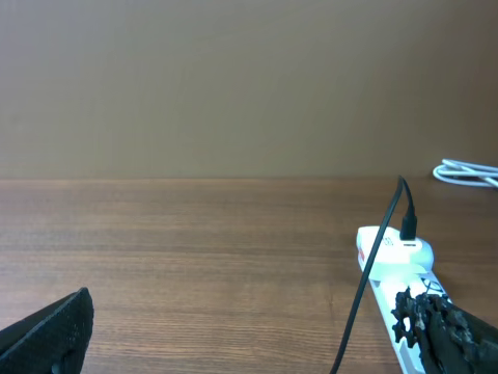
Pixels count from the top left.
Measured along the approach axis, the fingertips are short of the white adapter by 19.6 centimetres.
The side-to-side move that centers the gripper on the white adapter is 14.4 centimetres to the right.
